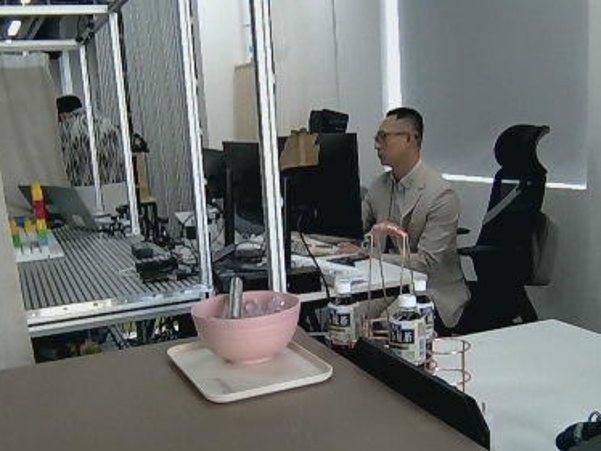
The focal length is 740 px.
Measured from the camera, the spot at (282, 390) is 1.16 metres away.
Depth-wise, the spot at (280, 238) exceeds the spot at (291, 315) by 0.22 metres.
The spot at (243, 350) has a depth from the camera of 1.26 metres.
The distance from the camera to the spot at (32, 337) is 1.97 metres.
